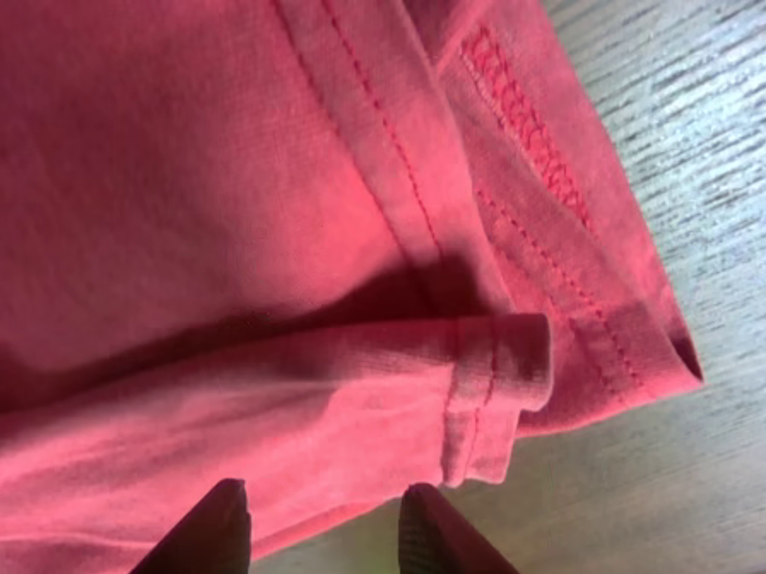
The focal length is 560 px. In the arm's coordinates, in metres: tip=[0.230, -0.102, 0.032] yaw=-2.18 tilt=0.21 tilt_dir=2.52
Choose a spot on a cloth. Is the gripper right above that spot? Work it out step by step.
Cloth: at (209, 240)
Spot straight below the gripper: (323, 396)
Error right in the image ≈ -0.021 m
Error up in the image ≈ 0.033 m
Image right, in the arm's axes = (cos(yaw), sin(yaw)) = (cos(-2.18), sin(-2.18)) = (-0.572, -0.820)
Image up, in the arm's axes = (-sin(yaw), cos(yaw)) = (0.820, -0.572)
Move = error right * image right + error up * image up = -0.021 * (-0.572, -0.820) + 0.033 * (0.820, -0.572) = (0.039, -0.002) m
Goal = tip + move = (0.230, -0.102) + (0.039, -0.002) = (0.269, -0.104) m
Distance to move = sqrt(0.039^2 + (-0.002)^2) = 0.039 m
Lined up (within 0.02 m)? 0.039 >= 0.02, so no
